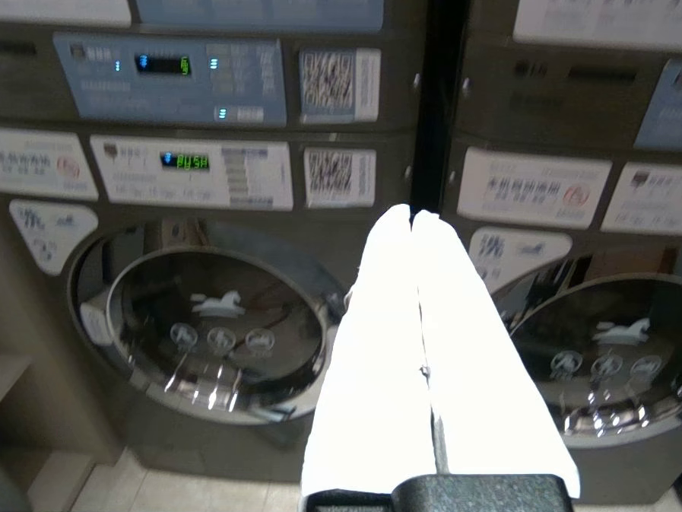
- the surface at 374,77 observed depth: 618 mm
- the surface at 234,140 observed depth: 682 mm
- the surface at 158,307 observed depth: 947 mm
